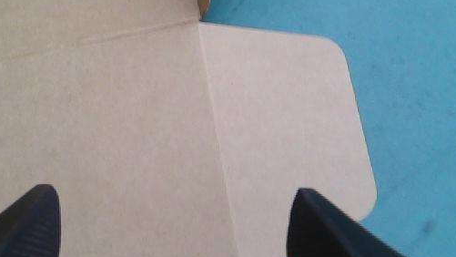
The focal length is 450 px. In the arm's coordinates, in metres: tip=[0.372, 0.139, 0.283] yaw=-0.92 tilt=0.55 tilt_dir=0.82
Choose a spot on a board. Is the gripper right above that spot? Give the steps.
Board: pixel (62, 104)
Spot straight below the gripper: (199, 196)
Error right in the picture ~ -0.103 m
Error up in the picture ~ 0.066 m
Picture right, in the arm's axes = (cos(yaw), sin(yaw)) = (cos(-0.92), sin(-0.92)) = (0.606, -0.796)
Picture up, in the arm's axes = (-sin(yaw), cos(yaw)) = (0.796, 0.606)
Move = error right * picture right + error up * picture up = -0.103 * (0.606, -0.796) + 0.066 * (0.796, 0.606) = (-0.010, 0.122) m
New position = tip + move = (0.372, 0.139) + (-0.010, 0.122) = (0.362, 0.261) m
Length of the move = sqrt((-0.010)**2 + 0.122**2) = 0.122 m
Lined up (within 0.02 m)? 0.122 >= 0.02, so no
